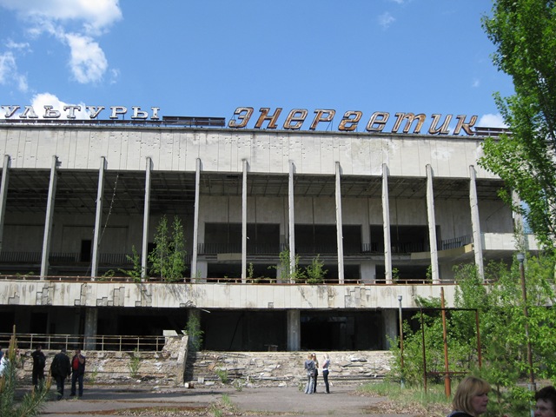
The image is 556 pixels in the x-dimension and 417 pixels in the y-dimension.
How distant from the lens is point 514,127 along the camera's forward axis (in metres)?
14.3

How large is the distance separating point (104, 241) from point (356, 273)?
22934 millimetres

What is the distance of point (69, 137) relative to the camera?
39469mm

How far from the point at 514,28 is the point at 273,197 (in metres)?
32.4

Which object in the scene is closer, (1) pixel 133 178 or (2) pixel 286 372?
(2) pixel 286 372

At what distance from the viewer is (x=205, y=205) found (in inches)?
1747

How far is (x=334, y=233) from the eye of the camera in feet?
159

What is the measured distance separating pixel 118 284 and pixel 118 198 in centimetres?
1274

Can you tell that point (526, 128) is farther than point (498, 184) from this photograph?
No

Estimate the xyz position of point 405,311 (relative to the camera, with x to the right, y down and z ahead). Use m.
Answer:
(9.35, 7.56, 40.16)

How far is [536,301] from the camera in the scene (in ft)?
51.7

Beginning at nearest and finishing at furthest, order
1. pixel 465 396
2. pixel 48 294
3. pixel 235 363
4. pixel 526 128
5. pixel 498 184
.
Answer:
1. pixel 465 396
2. pixel 526 128
3. pixel 235 363
4. pixel 48 294
5. pixel 498 184

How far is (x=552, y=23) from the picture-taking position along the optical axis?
44.0 ft

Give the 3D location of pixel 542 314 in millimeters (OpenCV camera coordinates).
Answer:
(5786, 2309, 11953)

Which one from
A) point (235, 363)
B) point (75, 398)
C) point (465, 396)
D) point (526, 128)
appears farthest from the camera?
point (235, 363)

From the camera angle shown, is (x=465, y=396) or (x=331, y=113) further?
(x=331, y=113)

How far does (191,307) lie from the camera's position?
3581 centimetres

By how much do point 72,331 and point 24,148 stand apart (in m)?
15.3

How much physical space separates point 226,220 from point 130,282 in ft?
35.3

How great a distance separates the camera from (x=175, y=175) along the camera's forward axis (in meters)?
41.0

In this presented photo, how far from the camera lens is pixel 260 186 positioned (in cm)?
4378

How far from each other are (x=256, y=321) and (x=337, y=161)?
15.0 metres

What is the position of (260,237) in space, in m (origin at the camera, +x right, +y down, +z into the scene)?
(-1.60, 2.61, 49.06)
